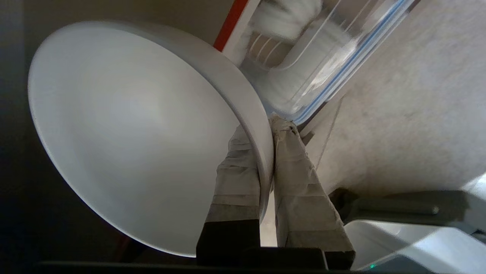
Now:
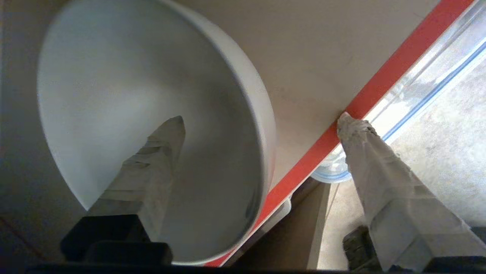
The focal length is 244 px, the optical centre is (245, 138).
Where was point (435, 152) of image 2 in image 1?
[413, 118]
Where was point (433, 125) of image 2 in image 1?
[412, 93]
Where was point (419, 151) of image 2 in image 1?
[398, 118]
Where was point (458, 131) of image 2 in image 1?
[435, 99]
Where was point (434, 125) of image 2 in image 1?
[412, 93]
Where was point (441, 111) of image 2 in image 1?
[420, 79]
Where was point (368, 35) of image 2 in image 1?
out of view
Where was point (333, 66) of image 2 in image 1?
out of view
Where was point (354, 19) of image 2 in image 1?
out of view
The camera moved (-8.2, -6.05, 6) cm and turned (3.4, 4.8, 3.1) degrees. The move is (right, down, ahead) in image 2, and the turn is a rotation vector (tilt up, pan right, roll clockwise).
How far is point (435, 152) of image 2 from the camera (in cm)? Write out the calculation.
Same point in image 1: (413, 118)
Lens distortion: small
With the camera's turn undone = (413, 118) rotated by (-3.4, -4.8, -3.1) degrees = (383, 125)
Shift in x = 383 - 435 = -52 px
Pixels from centre = 383 - 245 = 138 px
Depth = (focal length × move right - pixels from centre × move ahead) / shift = (244 × (-8.2) - 138 × 6) / (-52) = (-2000.8 - 828) / (-52) = -2828.8 / (-52) = 54.4 cm
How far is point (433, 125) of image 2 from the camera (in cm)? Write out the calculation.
Same point in image 1: (412, 93)
Lens distortion: small
With the camera's turn undone = (412, 93) rotated by (-3.4, -4.8, -3.1) degrees = (380, 102)
Shift in x = 380 - 433 = -53 px
Pixels from centre = 380 - 245 = 135 px
Depth = (focal length × move right - pixels from centre × move ahead) / shift = (244 × (-8.2) - 135 × 6) / (-53) = (-2000.8 - 810) / (-53) = -2810.8 / (-53) = 53.0 cm
